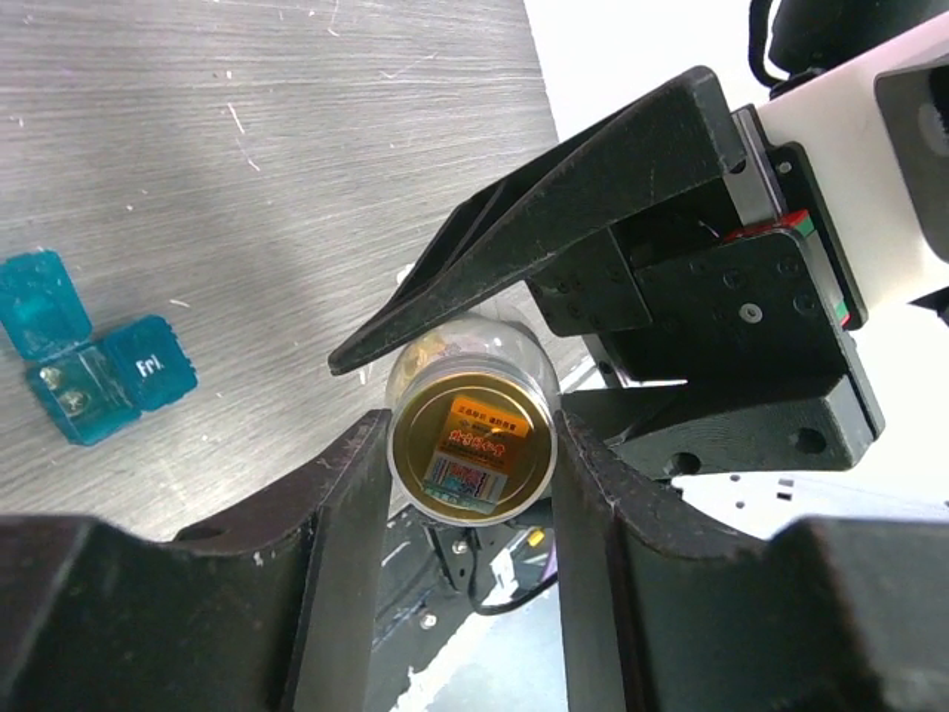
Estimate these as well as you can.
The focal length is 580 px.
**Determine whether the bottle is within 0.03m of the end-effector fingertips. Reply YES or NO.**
YES

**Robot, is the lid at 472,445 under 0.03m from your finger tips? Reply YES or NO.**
YES

